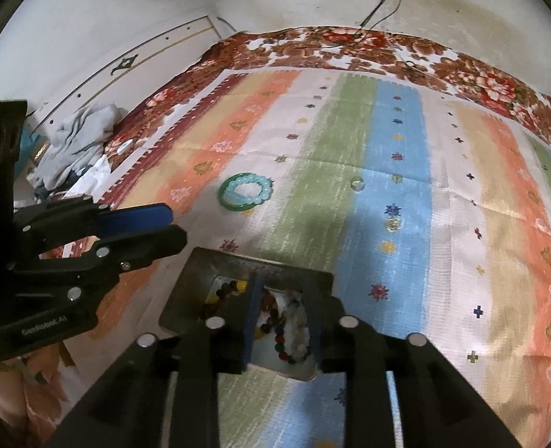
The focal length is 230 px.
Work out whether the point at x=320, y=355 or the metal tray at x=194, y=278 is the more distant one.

metal tray at x=194, y=278

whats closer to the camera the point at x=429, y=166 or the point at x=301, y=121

point at x=429, y=166

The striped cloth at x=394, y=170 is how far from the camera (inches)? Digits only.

12

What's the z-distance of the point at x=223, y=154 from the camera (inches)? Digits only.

16

